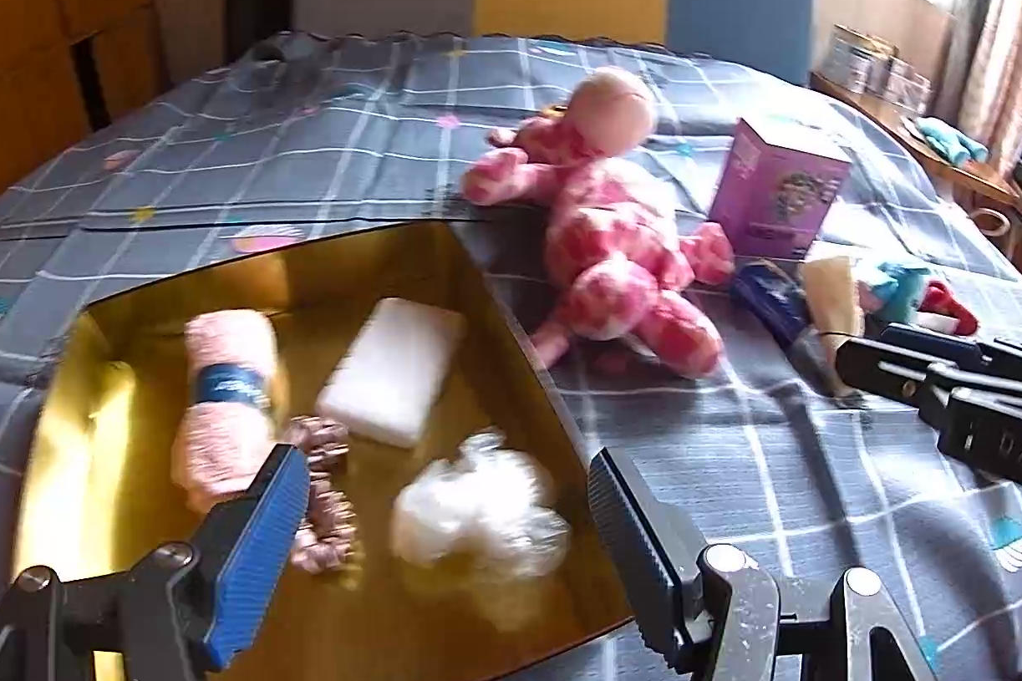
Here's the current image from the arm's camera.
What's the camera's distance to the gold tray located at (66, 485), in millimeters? 231 mm
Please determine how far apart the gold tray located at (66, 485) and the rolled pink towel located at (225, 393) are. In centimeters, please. 12.4 cm
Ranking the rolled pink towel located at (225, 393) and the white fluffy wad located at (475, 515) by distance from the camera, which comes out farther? The rolled pink towel
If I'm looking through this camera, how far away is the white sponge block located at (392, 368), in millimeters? 291 mm
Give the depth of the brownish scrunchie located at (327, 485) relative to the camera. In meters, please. 0.242 m
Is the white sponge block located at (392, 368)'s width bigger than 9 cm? No
